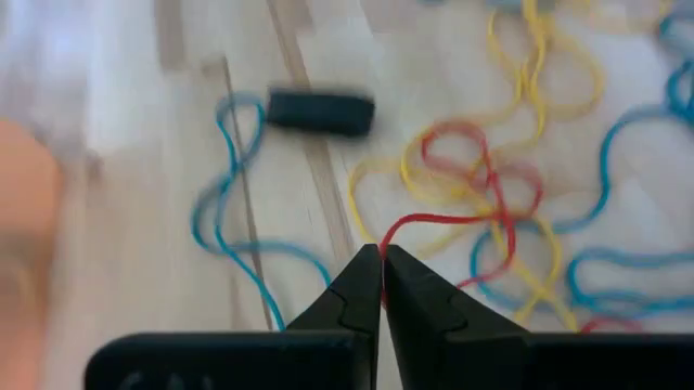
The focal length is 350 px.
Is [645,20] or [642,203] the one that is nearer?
[642,203]

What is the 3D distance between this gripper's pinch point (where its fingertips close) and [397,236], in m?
0.050

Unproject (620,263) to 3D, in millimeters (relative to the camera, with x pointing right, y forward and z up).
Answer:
(112, 143, -27)

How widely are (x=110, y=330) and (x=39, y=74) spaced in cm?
18.0

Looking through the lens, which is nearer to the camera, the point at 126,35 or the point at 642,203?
the point at 642,203

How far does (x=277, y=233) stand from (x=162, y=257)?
0.186 feet

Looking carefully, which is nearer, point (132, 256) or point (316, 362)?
point (316, 362)

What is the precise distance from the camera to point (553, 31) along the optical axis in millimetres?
191

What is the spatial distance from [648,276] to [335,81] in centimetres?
17.0

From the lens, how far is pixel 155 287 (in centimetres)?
16.2

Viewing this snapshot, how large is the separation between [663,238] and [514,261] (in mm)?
62

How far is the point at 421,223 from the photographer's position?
6.27 inches

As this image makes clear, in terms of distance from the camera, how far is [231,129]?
0.191 meters

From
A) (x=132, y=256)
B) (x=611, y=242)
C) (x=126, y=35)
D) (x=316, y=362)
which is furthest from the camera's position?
(x=126, y=35)

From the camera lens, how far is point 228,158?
0.603 feet

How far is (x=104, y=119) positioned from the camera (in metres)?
0.203

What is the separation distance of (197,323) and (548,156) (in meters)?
0.177

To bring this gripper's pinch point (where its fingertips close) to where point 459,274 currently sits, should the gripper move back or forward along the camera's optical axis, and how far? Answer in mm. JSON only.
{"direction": "forward", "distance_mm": 40}

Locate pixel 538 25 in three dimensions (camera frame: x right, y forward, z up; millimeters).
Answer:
(105, 193, 96)

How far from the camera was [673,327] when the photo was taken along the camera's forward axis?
0.133 meters

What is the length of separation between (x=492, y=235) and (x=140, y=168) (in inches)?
7.14

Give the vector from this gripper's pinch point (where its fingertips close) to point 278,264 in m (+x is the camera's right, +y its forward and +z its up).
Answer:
(-0.043, 0.050, -0.011)

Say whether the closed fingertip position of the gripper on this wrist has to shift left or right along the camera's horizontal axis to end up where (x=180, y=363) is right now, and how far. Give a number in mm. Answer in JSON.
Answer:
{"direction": "left", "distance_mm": 27}

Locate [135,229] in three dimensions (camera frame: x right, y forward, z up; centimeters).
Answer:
(-10.8, 17.4, -1.5)

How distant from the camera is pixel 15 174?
0.164 m

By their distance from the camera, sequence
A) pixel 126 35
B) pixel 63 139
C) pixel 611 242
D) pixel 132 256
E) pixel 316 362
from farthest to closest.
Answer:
1. pixel 126 35
2. pixel 63 139
3. pixel 132 256
4. pixel 611 242
5. pixel 316 362

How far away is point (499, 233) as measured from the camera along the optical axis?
153 mm
